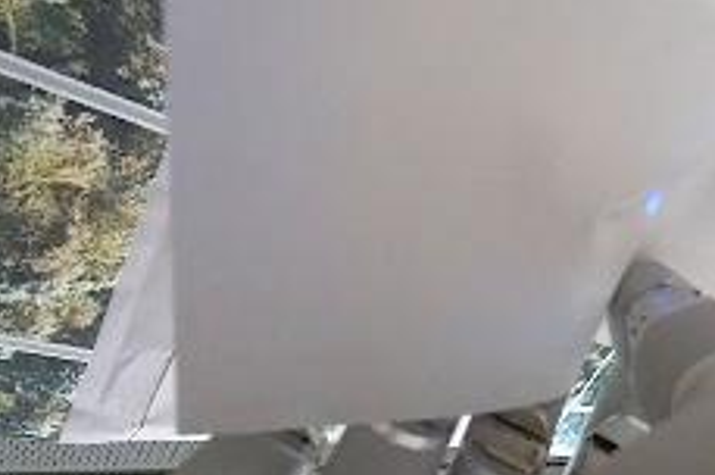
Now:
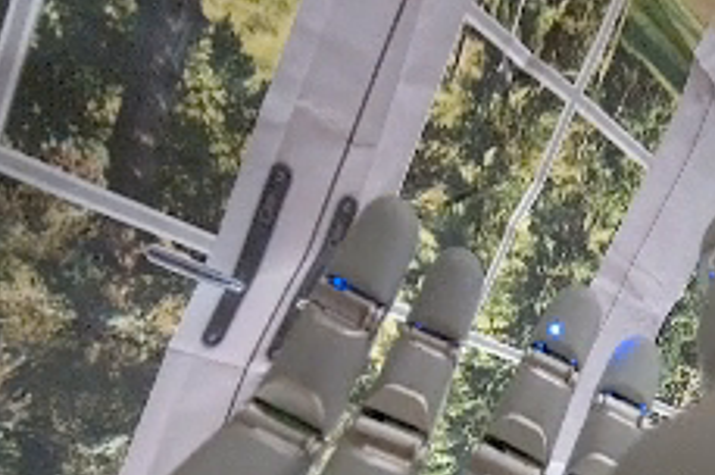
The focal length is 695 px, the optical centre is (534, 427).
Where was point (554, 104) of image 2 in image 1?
out of view
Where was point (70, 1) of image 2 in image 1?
out of view
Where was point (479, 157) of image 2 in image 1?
out of view
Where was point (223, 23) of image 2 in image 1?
out of view
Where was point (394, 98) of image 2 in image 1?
out of view
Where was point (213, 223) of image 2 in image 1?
out of view
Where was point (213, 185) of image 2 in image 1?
out of view
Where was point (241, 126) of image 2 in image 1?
out of view
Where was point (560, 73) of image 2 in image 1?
out of view
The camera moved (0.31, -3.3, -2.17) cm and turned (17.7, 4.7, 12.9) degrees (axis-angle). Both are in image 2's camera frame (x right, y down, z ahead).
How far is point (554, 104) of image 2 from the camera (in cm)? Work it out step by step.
Match in image 1: out of view, so can't triangulate
Estimated depth ≈ 54.2 cm
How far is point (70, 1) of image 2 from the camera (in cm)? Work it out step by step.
Match in image 1: out of view, so can't triangulate
Estimated depth ≈ 34.9 cm
